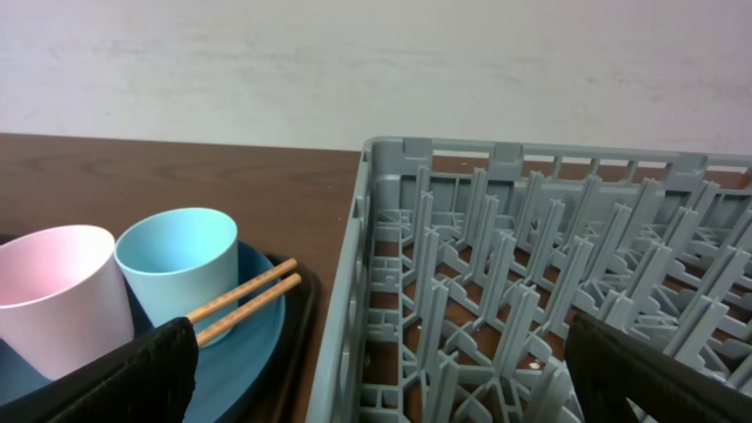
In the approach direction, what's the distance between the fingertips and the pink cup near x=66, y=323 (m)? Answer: Roughly 0.101 meters.
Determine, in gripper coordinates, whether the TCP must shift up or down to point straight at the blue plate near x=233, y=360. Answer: Down.
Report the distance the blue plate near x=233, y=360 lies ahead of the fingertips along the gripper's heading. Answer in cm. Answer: Roughly 13.2 centimeters.
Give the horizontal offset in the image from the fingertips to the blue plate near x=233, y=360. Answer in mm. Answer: 102 millimeters left.
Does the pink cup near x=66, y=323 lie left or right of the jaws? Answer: Left.
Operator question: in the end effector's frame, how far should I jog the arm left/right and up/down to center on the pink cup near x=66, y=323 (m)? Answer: 0.181 meters left / 0.082 meters down.
